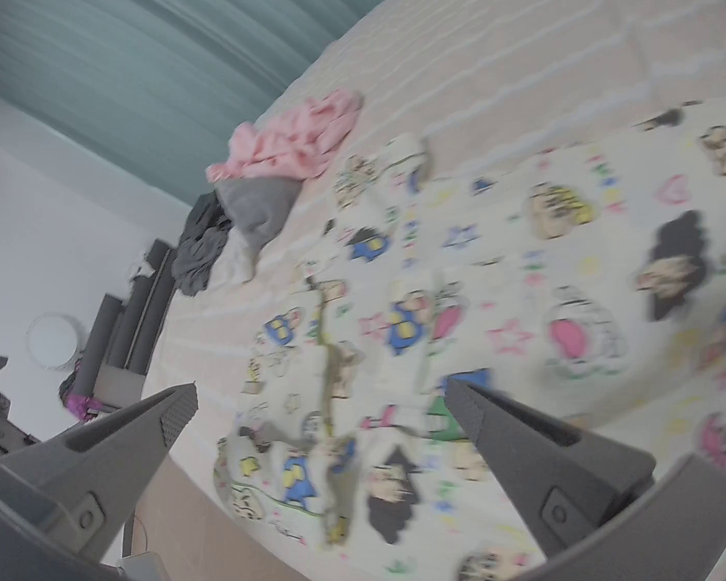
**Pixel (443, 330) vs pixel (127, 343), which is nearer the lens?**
Pixel (443, 330)

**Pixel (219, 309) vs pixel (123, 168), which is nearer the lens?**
Pixel (219, 309)

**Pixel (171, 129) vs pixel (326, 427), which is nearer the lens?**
Pixel (326, 427)

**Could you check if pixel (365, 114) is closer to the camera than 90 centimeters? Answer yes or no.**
Yes

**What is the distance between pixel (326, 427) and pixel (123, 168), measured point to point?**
Approx. 282.2 centimeters

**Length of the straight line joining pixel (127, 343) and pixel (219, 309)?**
Approx. 198.6 centimeters

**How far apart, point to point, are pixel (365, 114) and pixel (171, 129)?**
Approx. 190.9 centimeters

